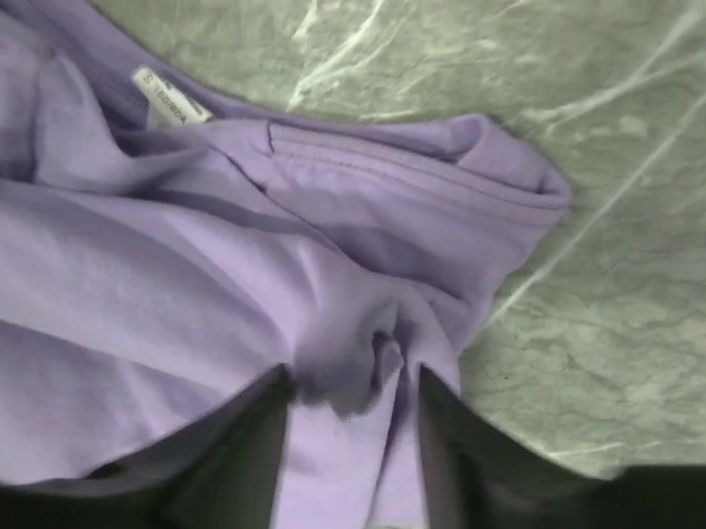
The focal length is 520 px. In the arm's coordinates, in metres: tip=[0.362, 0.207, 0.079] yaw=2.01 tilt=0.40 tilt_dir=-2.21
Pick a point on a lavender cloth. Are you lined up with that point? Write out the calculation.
Lavender cloth: pixel (129, 269)
Going straight down, the gripper lands at: (366, 337)
Offset right in the picture ~ -0.072 m
Offset up in the picture ~ 0.023 m
Picture right, in the arm's axes = (cos(yaw), sin(yaw)) = (cos(2.01), sin(2.01)) = (-0.425, 0.905)
Picture up, in the arm's axes = (-sin(yaw), cos(yaw)) = (-0.905, -0.425)
Move = offset right * picture right + offset up * picture up = -0.072 * (-0.425, 0.905) + 0.023 * (-0.905, -0.425) = (0.010, -0.075) m
Goal = tip + move = (0.362, 0.207) + (0.010, -0.075) = (0.372, 0.132) m
Distance to move = sqrt(0.010**2 + (-0.075)**2) = 0.076 m
Lined up (within 0.02 m)? 0.076 >= 0.02, so no
